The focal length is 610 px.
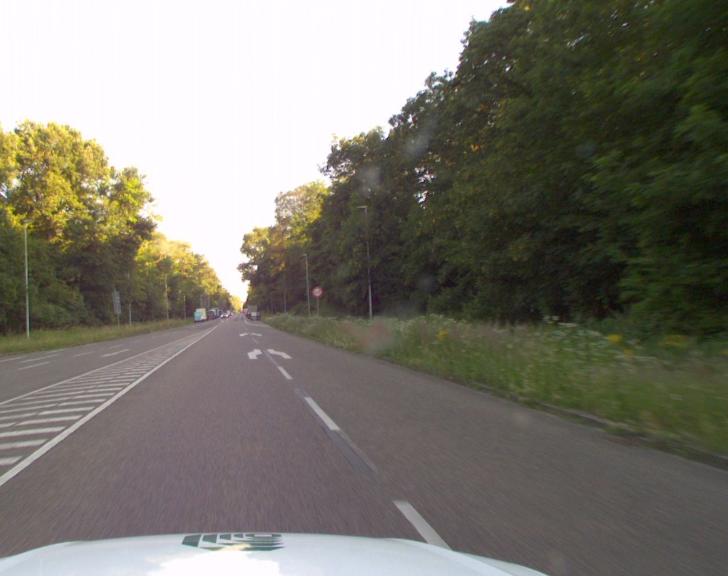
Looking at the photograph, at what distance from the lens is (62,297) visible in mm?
50227

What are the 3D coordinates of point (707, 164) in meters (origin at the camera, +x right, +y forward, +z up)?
(6.09, 13.10, 2.23)

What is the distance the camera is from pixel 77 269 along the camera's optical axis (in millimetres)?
55024

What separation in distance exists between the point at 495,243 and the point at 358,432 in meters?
18.7

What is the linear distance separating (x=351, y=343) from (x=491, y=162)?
845 cm

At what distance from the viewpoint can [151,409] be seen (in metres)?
9.42

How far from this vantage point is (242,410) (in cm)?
957

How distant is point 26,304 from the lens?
133ft

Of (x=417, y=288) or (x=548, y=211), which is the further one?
(x=417, y=288)

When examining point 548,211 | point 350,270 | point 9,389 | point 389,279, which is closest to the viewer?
point 9,389

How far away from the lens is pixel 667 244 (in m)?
16.8

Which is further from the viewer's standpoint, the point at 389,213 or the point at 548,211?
the point at 389,213

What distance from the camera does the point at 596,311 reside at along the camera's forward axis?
24.9 metres

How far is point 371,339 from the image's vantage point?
2184 cm

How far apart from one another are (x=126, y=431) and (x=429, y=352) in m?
9.73

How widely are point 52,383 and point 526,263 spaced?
1625 centimetres

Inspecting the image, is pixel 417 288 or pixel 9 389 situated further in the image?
pixel 417 288

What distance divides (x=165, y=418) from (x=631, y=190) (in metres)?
10.5

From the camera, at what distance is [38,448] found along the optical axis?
6.45 m

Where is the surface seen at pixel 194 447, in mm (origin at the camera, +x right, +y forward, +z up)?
(-2012, 6841, -1856)

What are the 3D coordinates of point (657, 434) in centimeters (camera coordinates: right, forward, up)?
(305, 750, -159)

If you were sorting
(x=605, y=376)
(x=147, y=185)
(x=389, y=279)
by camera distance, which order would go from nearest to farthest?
(x=605, y=376) → (x=389, y=279) → (x=147, y=185)

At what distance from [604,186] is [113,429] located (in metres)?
13.6
